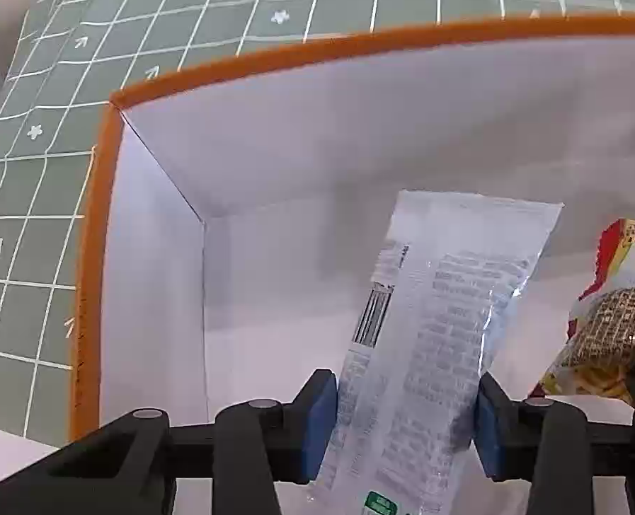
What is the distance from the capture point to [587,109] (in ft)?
0.74

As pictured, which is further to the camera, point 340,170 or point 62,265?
point 62,265

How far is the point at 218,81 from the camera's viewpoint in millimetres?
204

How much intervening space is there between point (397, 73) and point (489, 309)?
4.76 inches

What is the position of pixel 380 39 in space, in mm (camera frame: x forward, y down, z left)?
(191, -84, -22)

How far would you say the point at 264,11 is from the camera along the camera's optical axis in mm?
376

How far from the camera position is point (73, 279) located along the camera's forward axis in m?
0.31

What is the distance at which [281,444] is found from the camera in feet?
0.33

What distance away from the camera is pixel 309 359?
0.850ft

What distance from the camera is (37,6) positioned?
502 mm

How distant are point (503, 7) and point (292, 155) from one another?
21.3 centimetres

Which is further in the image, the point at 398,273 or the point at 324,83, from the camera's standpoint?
the point at 324,83

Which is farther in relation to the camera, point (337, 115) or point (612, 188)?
point (612, 188)

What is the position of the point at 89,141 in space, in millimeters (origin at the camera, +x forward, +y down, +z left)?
(353, -82, 168)

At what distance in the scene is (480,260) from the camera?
12.9cm

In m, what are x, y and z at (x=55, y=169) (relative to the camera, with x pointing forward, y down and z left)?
(0.350, -0.062, 0.194)

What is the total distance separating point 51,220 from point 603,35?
34.1cm

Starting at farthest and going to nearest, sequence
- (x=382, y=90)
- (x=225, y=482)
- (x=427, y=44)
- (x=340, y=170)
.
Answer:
(x=340, y=170) > (x=382, y=90) > (x=427, y=44) > (x=225, y=482)

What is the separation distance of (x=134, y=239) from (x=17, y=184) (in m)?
0.21

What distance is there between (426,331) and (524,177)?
0.565 ft

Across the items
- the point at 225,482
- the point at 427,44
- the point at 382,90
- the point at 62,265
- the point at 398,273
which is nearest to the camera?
the point at 225,482

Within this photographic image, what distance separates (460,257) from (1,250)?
333 mm

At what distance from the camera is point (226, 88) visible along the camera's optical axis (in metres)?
0.21
